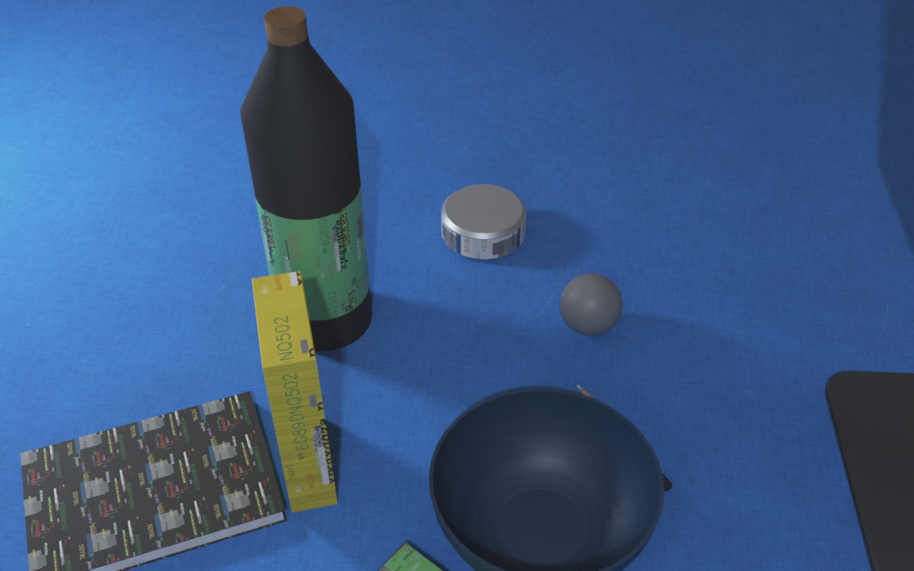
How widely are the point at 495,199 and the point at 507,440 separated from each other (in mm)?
297

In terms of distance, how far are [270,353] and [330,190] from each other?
17.0cm

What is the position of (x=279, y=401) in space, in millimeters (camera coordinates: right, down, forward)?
(-123, 80, 706)

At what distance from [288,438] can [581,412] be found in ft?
0.756

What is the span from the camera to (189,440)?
83.1 cm

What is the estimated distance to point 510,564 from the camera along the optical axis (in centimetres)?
75.7

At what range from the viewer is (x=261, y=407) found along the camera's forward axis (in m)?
0.875

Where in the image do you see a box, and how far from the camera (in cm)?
[294, 390], 70.1 cm

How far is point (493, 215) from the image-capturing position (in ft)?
3.297

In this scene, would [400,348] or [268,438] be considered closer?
[268,438]

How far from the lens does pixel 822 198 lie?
1078 mm

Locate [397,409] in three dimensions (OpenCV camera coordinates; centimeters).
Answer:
(-5.1, 10.6, 87.3)

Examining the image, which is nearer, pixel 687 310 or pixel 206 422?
pixel 206 422

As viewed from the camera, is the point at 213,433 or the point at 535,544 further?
the point at 213,433

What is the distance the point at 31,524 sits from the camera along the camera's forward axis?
77.4 cm

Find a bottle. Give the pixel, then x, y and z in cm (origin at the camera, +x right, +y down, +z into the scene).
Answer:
(308, 179), at (-11.5, -8.2, 78.8)

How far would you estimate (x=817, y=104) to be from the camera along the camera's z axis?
1.206 m

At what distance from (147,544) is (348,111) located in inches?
14.16

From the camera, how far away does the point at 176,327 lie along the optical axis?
944 mm
